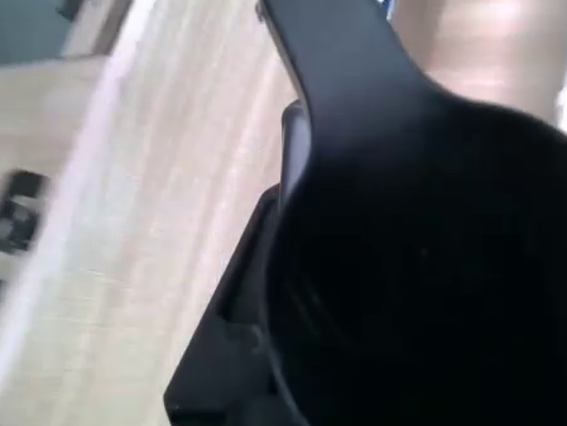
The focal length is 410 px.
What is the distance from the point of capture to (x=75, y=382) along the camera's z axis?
0.980 feet

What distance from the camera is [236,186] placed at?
385 mm

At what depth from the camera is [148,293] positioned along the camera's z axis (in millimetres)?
329

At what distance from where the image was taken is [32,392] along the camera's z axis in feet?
0.920

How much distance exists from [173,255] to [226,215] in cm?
6.3

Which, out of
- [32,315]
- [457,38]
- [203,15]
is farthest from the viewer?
[457,38]

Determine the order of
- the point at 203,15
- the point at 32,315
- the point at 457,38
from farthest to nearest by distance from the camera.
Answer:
the point at 457,38 → the point at 203,15 → the point at 32,315

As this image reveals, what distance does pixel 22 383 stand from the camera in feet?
0.904

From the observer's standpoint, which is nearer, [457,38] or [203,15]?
[203,15]

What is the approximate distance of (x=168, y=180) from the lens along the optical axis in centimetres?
32.9

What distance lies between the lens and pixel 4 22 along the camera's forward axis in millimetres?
831

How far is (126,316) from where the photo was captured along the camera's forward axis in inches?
12.54

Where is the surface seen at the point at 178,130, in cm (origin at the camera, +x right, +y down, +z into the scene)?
(-8.1, -6.4, 32.9)

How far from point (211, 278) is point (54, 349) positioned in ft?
0.428

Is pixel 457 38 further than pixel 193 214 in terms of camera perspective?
Yes

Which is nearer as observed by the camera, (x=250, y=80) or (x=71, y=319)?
(x=71, y=319)

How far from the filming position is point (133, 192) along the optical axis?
0.308 metres

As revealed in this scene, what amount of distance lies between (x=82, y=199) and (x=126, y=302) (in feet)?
0.277

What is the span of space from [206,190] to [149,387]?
6.63 inches

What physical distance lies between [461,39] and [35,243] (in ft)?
2.276

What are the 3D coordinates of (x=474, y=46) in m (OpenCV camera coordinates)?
(0.323, -0.283, 0.671)

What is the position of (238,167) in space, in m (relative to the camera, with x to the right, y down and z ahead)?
(-0.041, -0.042, 0.382)

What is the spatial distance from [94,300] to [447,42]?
0.685m
